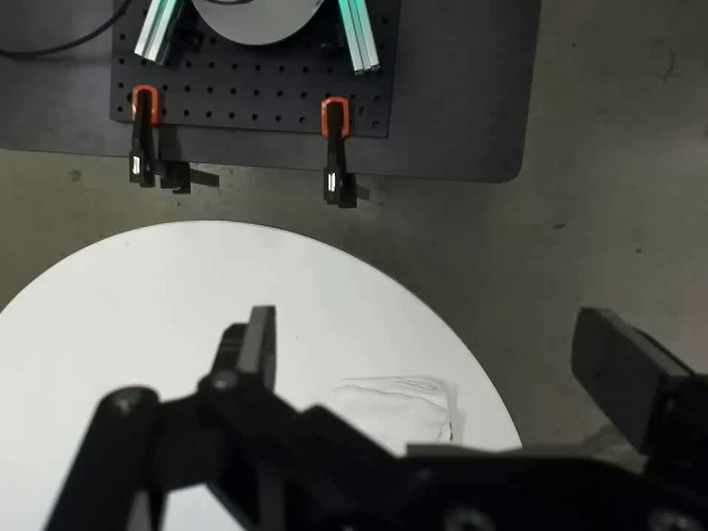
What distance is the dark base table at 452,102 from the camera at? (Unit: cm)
70.8 cm
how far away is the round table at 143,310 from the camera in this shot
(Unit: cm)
77.9 cm
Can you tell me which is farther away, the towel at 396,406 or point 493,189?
point 493,189
